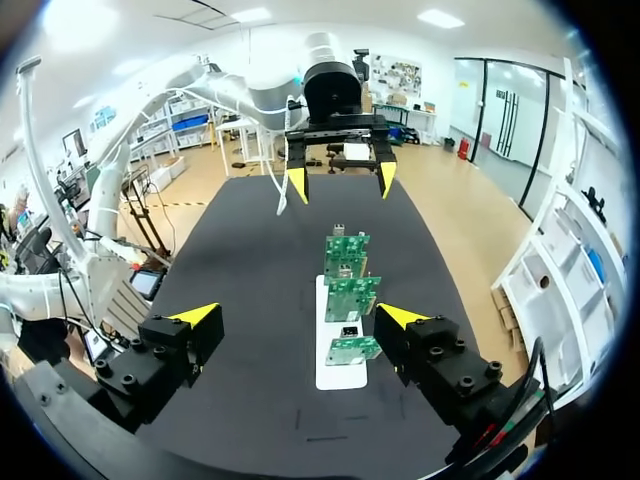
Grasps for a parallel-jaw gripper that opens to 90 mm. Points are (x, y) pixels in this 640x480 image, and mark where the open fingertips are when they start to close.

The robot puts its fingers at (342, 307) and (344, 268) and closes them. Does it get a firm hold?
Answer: Yes

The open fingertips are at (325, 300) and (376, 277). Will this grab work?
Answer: No

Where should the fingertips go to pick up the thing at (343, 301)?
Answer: [[322, 289], [380, 287]]

